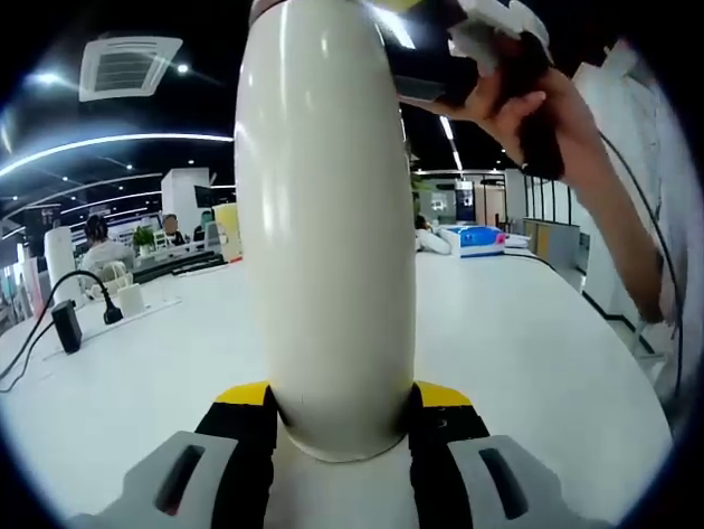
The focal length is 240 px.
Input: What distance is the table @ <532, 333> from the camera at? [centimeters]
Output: 17.0
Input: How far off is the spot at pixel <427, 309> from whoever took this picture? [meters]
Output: 0.270
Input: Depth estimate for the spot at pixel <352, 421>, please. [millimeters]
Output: 76
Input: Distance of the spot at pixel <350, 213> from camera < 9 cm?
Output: Yes
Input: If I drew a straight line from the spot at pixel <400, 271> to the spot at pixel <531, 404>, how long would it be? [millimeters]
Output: 126
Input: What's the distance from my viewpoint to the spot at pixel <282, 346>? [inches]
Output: 2.9
